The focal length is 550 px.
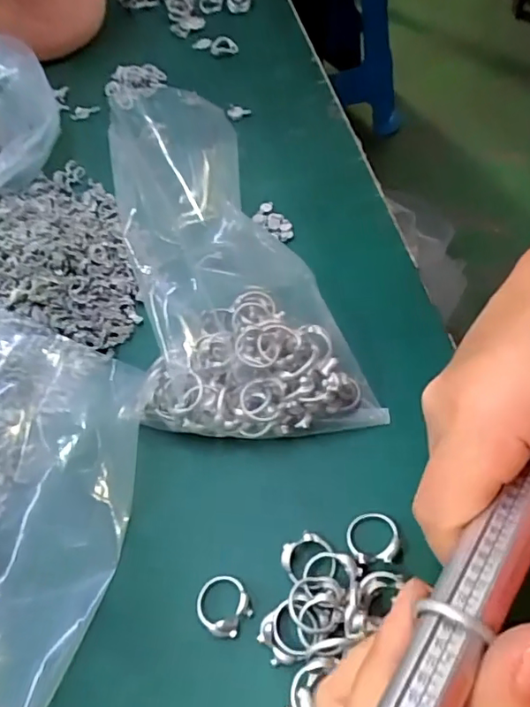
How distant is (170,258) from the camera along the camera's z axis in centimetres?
35.8

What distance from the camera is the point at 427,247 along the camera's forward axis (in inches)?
30.89

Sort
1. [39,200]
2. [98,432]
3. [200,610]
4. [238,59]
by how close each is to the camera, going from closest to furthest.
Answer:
[200,610]
[98,432]
[39,200]
[238,59]

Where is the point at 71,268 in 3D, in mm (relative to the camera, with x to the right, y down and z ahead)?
(-122, -53, 345)

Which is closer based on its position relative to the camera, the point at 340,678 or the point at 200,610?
the point at 340,678

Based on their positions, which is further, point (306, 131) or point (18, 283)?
point (306, 131)

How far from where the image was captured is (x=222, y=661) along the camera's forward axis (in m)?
0.240

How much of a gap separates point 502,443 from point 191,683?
0.170 meters

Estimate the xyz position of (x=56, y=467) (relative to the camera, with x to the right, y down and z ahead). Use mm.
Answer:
(-112, 61, 296)

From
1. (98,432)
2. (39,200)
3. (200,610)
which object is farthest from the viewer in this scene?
(39,200)

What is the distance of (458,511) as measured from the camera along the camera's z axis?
0.173 meters

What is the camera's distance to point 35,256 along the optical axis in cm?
34.4

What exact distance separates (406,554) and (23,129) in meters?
0.387

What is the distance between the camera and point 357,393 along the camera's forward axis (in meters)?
0.297

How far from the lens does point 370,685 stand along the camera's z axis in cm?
15.3

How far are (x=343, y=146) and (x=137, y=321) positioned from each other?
20.0cm

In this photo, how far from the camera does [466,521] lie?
0.565 ft

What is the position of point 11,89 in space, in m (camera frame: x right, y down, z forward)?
(-0.181, -0.188, 0.393)

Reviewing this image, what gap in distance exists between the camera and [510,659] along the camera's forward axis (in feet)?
0.450

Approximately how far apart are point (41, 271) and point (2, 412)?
0.089 m

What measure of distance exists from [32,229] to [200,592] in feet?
0.835

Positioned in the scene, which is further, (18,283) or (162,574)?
(18,283)

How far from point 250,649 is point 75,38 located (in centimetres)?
52.1
